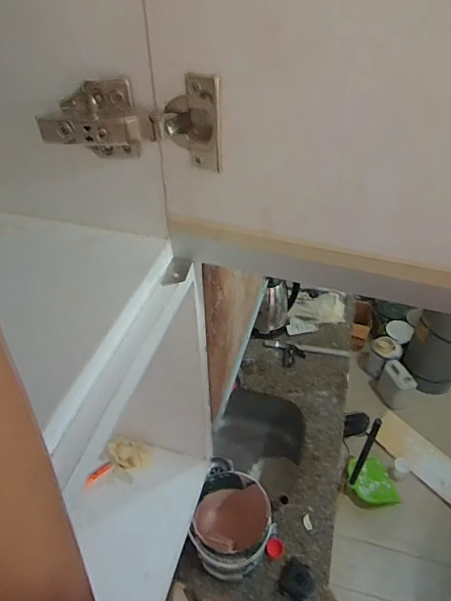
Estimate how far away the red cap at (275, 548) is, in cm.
106.0
